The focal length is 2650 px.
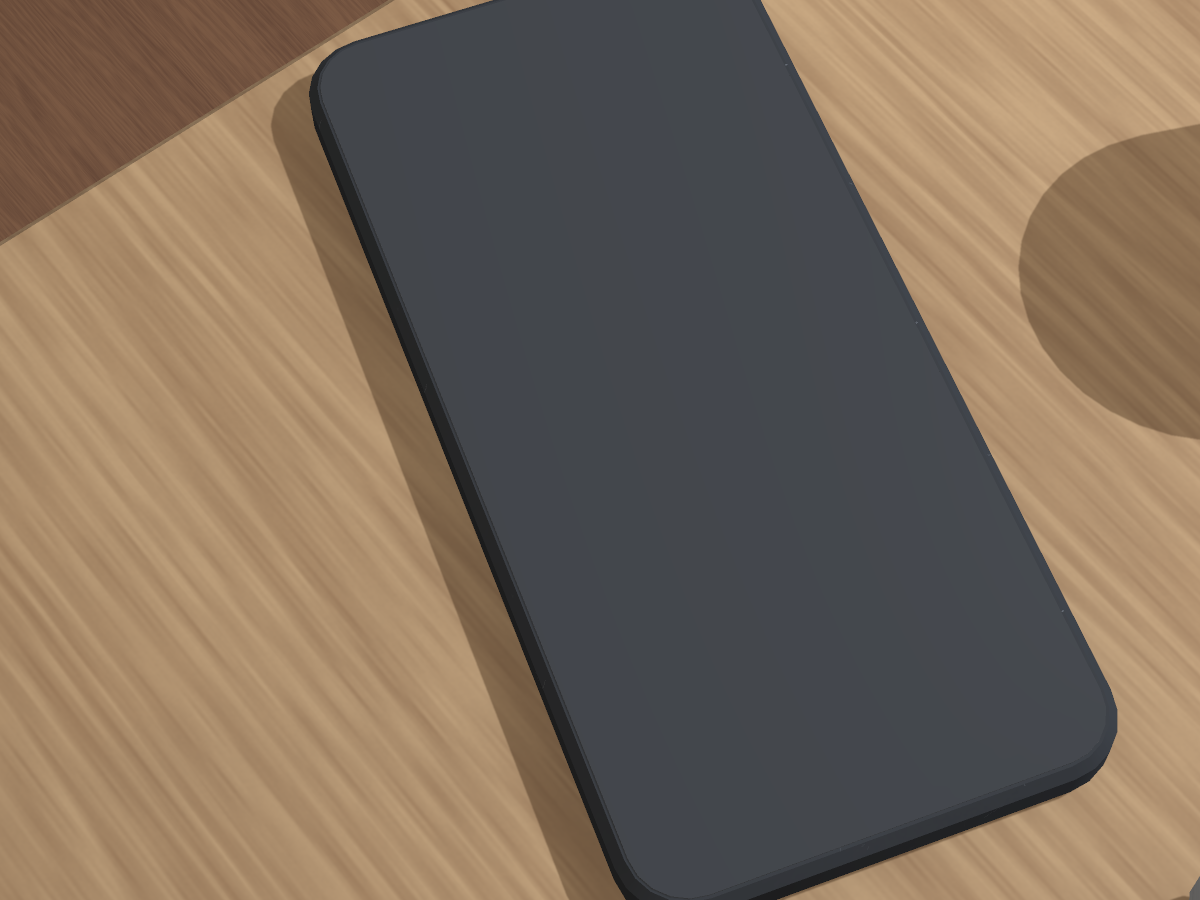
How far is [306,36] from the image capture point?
1.607 meters

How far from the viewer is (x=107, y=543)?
39.7 centimetres

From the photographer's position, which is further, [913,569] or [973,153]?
[973,153]

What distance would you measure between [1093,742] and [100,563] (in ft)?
0.485

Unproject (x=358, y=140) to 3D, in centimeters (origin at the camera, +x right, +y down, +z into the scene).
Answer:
(-3.8, -4.9, 42.2)

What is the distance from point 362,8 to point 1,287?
4.021 ft

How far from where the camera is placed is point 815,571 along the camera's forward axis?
1.267ft

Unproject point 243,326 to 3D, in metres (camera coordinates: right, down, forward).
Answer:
(-0.056, -0.019, 0.415)

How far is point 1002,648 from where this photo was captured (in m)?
0.381

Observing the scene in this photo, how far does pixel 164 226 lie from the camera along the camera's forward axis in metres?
0.423

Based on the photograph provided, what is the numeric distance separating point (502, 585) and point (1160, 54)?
148mm

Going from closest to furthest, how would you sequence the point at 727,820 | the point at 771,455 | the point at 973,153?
1. the point at 727,820
2. the point at 771,455
3. the point at 973,153

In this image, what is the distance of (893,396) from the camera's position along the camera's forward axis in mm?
400

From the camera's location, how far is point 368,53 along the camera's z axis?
16.92 inches

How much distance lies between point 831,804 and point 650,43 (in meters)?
0.133

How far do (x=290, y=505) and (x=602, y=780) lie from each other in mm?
67

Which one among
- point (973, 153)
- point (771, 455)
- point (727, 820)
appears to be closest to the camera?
point (727, 820)

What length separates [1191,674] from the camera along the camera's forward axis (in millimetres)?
388

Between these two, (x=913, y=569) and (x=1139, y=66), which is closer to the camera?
(x=913, y=569)

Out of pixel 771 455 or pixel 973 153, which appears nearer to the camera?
pixel 771 455

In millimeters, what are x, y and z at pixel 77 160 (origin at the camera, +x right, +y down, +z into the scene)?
(-309, -171, 1563)

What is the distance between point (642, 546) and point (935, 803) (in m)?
0.057

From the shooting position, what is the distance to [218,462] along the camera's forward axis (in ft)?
1.323
